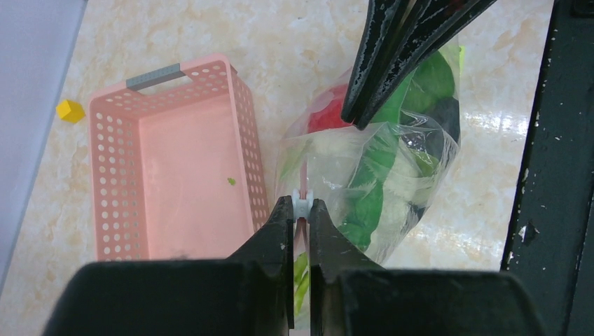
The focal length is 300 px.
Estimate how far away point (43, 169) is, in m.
0.512
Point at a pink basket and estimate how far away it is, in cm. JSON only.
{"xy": [180, 206], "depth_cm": 43.5}
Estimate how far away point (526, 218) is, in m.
0.329
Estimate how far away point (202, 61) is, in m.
0.358
